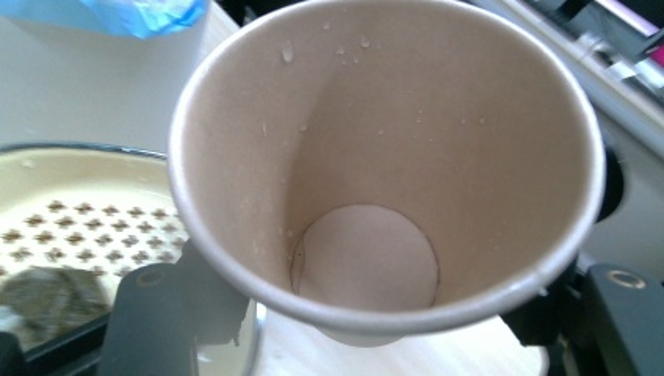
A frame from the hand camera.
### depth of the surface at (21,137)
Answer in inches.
8.9

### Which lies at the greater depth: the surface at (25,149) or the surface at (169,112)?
surface at (169,112)

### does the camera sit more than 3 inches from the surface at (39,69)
yep

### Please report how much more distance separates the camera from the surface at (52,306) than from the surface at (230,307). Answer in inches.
2.8

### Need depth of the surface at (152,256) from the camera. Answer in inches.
7.4

